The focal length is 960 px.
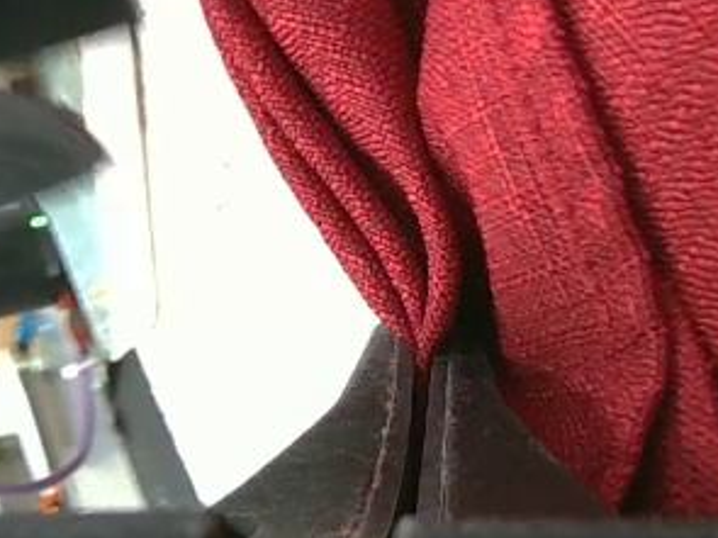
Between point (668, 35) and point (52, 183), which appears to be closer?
point (668, 35)

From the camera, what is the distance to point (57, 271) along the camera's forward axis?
1.910ft

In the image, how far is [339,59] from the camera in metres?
0.126

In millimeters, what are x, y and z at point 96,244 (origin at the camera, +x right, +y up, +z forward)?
(-107, 11, 410)

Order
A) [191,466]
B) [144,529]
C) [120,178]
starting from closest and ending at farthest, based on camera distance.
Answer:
[144,529], [120,178], [191,466]

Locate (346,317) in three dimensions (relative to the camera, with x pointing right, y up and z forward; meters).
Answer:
(-0.002, -0.010, 0.206)

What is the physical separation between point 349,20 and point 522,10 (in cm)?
2.6

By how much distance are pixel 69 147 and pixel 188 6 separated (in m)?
0.119

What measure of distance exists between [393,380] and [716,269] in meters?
0.041

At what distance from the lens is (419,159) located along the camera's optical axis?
4.98 inches

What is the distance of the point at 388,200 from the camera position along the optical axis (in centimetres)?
13.2

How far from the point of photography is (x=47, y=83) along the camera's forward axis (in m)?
0.381

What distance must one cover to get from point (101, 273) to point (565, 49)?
1.082 ft

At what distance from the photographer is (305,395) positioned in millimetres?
247

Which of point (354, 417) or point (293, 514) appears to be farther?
point (354, 417)

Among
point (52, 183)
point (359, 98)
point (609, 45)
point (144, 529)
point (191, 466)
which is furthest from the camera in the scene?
point (191, 466)

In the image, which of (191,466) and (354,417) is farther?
(191,466)

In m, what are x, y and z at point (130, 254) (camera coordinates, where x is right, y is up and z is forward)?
(-0.087, 0.006, 0.379)

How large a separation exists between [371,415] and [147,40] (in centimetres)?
22.8

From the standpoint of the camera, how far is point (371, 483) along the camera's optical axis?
0.087m

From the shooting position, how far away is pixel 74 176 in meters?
0.150

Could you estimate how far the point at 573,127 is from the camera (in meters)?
0.107

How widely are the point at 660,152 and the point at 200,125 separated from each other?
0.191 m
